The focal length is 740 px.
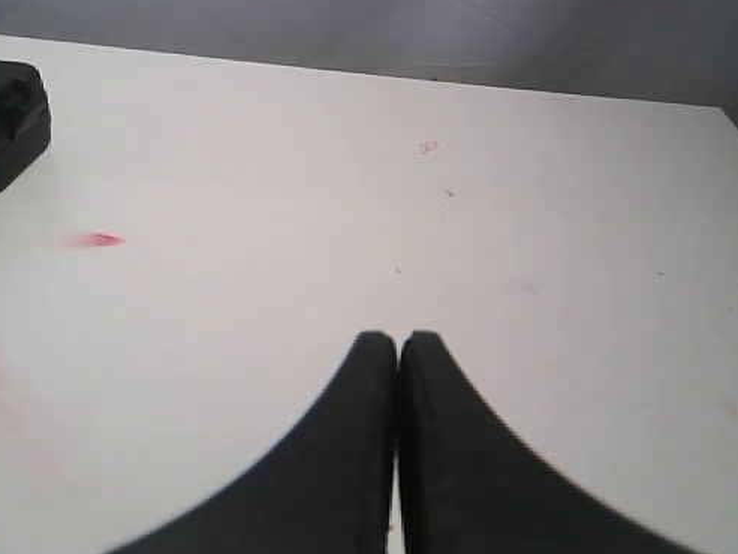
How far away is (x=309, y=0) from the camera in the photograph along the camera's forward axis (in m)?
0.921

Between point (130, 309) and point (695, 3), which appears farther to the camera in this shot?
point (695, 3)

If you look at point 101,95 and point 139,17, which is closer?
point 101,95

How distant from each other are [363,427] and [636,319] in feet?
1.234

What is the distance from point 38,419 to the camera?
1.103ft

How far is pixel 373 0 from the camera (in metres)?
0.922

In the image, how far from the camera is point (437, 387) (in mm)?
97

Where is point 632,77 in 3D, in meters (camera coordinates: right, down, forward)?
(0.357, -0.270, 0.977)

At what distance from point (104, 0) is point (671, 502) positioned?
0.872 m

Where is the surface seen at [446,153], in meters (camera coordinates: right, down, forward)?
(0.060, -0.096, 0.565)

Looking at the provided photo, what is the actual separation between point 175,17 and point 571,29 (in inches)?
20.15

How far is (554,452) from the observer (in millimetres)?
347

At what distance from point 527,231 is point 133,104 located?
0.320 meters

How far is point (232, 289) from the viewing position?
16.33 inches

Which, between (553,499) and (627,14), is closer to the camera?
(553,499)

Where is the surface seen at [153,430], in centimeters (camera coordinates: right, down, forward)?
(-9.5, 6.7, 33.7)

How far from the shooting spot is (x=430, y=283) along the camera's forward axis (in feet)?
1.431

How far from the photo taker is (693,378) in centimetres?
39.5

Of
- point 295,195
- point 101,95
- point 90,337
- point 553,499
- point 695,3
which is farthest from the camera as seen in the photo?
point 695,3

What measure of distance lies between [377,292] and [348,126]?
0.679ft

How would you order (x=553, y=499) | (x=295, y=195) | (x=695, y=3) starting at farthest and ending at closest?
1. (x=695, y=3)
2. (x=295, y=195)
3. (x=553, y=499)

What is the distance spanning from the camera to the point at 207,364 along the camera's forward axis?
37.0 centimetres

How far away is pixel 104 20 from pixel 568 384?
2.637 ft
